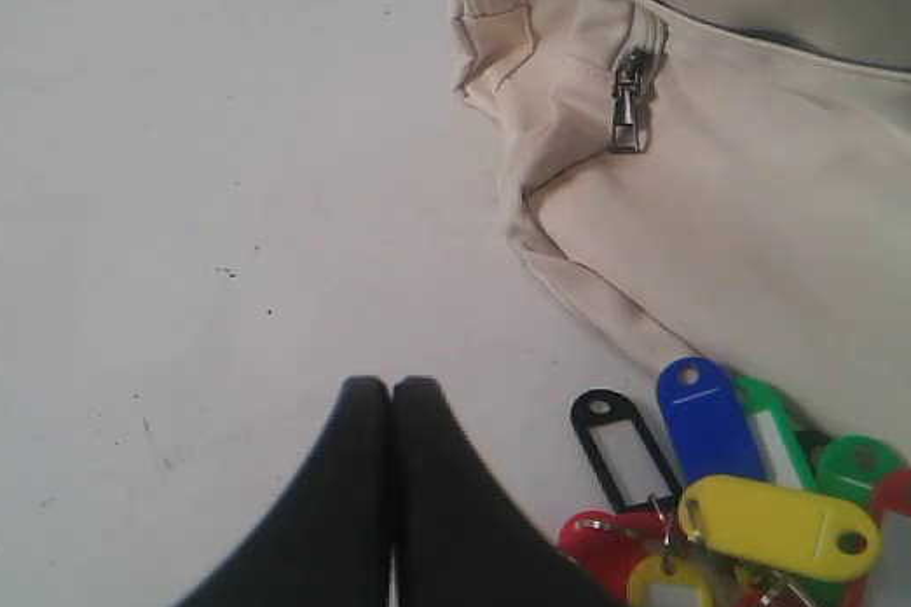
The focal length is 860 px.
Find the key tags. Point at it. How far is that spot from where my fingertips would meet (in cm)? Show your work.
Where the fingertips would meet: pixel (389, 439), depth ≈ 12.0 cm
Key tags: pixel (765, 520), depth ≈ 22.0 cm
Ahead = object depth - fingertip depth = 22.0 - 12.0 = 10.0 cm
Right of the fingertips ≈ 9.6 cm
Down from the fingertips ≈ 4.7 cm
Distance = √(ahead² + right² + down²) = √(10.0² + 9.6² + 4.7²) = 14.6 cm
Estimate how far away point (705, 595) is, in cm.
22.6
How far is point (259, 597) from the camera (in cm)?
6.8
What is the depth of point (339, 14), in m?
0.46
